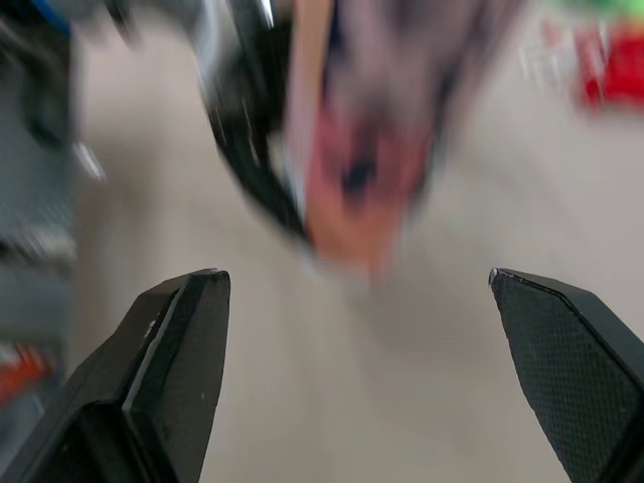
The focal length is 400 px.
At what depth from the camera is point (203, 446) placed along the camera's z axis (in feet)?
0.24

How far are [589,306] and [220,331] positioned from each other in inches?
3.00

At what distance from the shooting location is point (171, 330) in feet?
0.22

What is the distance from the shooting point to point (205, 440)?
0.250ft

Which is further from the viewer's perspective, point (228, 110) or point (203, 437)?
point (228, 110)

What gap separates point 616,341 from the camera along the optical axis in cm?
6.4

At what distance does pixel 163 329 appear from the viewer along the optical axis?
0.07 metres

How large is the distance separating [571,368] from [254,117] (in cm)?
15.1

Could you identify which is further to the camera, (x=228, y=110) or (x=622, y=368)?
(x=228, y=110)

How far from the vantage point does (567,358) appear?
0.07m

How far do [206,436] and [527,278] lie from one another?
76 mm

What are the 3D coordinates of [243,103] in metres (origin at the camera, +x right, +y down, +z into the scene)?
(-0.036, -0.061, 0.173)

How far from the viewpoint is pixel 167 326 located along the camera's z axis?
66 millimetres

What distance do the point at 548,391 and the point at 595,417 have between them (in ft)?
0.04

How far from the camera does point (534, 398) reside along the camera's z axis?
84 millimetres

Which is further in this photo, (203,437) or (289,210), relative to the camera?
(289,210)

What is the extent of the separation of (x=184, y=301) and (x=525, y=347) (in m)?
0.07

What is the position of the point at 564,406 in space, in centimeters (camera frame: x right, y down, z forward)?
(4.5, 3.1, 7.3)

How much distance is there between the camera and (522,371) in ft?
0.29

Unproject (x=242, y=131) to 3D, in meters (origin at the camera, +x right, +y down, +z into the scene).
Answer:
(-0.035, -0.048, 0.170)
